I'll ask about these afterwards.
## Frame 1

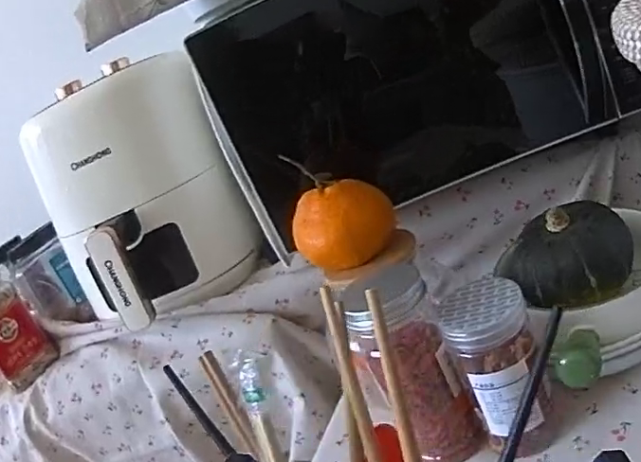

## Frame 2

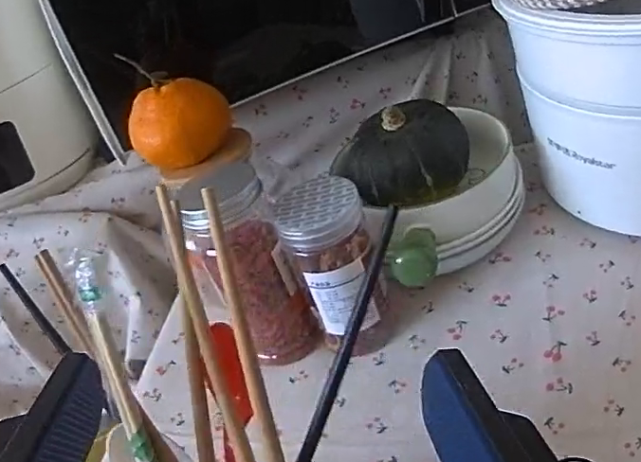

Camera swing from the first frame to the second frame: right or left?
right
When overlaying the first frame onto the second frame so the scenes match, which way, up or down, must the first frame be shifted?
up
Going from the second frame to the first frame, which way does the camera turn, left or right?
left
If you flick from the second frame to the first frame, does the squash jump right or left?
right
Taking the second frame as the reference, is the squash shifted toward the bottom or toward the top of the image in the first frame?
toward the bottom
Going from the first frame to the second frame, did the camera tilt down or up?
down
